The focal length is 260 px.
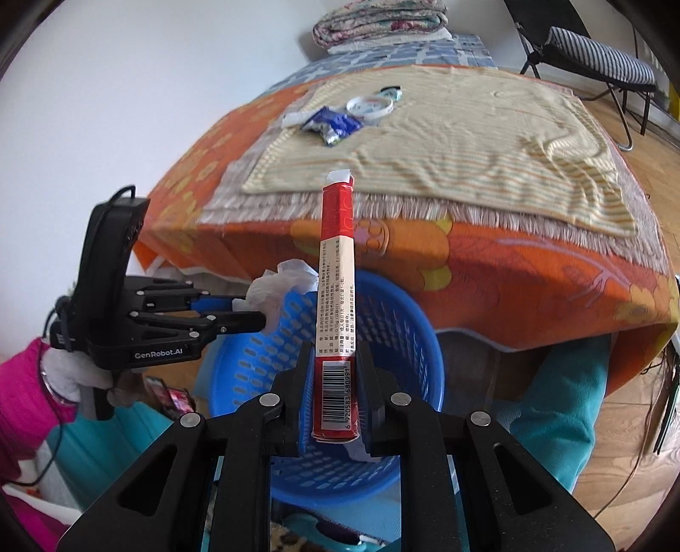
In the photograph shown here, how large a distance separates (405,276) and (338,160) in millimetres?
165

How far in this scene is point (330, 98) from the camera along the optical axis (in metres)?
0.43

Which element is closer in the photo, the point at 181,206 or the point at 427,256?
the point at 427,256

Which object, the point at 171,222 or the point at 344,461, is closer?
the point at 344,461

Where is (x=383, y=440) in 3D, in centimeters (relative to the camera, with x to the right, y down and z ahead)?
(1.4, 4.5, 6.4)

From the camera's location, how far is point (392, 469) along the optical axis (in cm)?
16.8

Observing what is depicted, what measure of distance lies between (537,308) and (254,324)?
259 mm

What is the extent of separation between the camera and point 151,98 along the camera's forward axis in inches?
21.90

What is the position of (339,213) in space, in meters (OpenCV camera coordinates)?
(0.003, -0.037, 0.138)

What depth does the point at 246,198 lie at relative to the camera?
1.101ft

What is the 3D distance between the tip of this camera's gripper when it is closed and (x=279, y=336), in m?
0.24

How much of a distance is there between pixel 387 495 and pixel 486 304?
12.43 inches

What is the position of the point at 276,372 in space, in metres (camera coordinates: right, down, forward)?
(-0.088, 0.134, 0.366)

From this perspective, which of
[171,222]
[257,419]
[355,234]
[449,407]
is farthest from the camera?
[171,222]

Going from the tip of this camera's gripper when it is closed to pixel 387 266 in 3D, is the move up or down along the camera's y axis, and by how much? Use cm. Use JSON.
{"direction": "up", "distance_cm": 5.1}

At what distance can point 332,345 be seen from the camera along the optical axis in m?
0.11

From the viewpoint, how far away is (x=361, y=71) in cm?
56.9

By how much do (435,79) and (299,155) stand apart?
33.9 cm

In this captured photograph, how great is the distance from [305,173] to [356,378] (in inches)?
10.96

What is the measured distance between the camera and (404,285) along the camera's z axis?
257 mm

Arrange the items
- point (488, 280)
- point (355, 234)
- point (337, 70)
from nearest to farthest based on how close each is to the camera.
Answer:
point (488, 280), point (355, 234), point (337, 70)

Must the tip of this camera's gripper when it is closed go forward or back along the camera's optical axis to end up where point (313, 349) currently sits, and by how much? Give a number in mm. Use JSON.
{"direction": "back", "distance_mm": 19}

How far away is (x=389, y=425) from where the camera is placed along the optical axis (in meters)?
0.07

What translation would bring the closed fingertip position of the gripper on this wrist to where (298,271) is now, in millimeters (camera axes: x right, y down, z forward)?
(-31, -45, 83)

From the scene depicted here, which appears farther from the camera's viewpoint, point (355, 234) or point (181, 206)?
point (181, 206)

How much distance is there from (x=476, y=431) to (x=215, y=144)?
31.19 inches

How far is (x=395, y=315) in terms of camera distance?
27.6 cm
